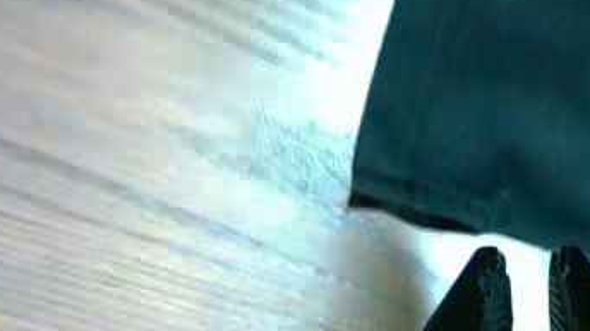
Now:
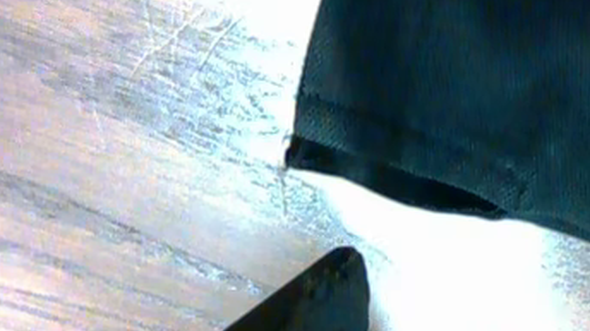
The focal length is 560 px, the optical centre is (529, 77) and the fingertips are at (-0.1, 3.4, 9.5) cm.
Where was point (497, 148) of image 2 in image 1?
[473, 193]
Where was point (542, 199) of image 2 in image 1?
[503, 223]
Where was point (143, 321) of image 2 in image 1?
[267, 297]
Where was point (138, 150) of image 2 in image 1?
[262, 198]
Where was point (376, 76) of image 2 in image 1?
[397, 154]
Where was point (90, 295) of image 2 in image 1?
[237, 282]
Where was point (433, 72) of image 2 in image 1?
[431, 152]
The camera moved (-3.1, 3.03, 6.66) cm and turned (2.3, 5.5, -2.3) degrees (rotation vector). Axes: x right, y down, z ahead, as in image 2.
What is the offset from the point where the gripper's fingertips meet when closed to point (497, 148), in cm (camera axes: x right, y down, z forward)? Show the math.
In image 1: (473, 193)
Lens distortion: small
Without the rotation = (473, 193) rotated by (-2.3, -5.5, 2.3) degrees = (412, 215)
Disparity in x = 412 - 497 = -85 px
Pixels from centre = 412 - 529 = -117 px
Depth = (focal length * move right - pixels from centre * move ahead) / disparity = (560 * (-3.1) - (-117) * 6.66) / (-85) = (-1736 - (-779.22)) / (-85) = -956.78 / (-85) = 11.3 cm
Right of the camera = (x - centre x) * depth / focal length = (497 - 529) * 11.3 / 560 = -0.6 cm
Down from the camera = (y - centre y) * depth / focal length = (148 - 77) * 11.3 / 560 = 1.4 cm
Offset = (right, down, depth) - fingertips = (-0.6, 1.4, 11.3) - (-0.1, 3.4, 9.5) = (-0.5, -2.0, 1.8) cm
Would the fingertips close on that exact spot? no
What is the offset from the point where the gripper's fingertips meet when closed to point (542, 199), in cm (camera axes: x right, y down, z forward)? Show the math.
In image 1: (503, 223)
Lens distortion: small
Without the rotation = (503, 223) rotated by (-2.3, -5.5, 2.3) degrees = (442, 247)
Disparity in x = 442 - 542 = -100 px
Pixels from centre = 442 - 529 = -87 px
Depth = (focal length * move right - pixels from centre * move ahead) / disparity = (560 * (-3.1) - (-87) * 6.66) / (-100) = (-1736 - (-579.42)) / (-100) = -1156.58 / (-100) = 11.6 cm
Right of the camera = (x - centre x) * depth / focal length = (542 - 529) * 11.6 / 560 = 0.3 cm
Down from the camera = (y - centre y) * depth / focal length = (199 - 77) * 11.6 / 560 = 2.5 cm
Offset = (right, down, depth) - fingertips = (0.3, 2.5, 11.6) - (-0.1, 3.4, 9.5) = (0.4, -0.9, 2.1) cm
Would the fingertips close on that exact spot? no
